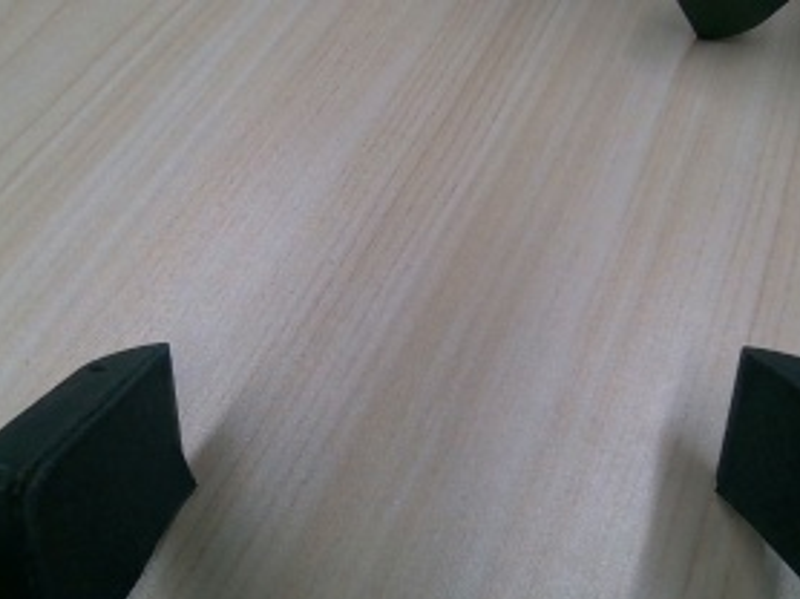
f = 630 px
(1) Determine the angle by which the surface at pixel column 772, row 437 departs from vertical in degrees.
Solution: 8 degrees
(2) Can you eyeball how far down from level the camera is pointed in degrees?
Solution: 59 degrees
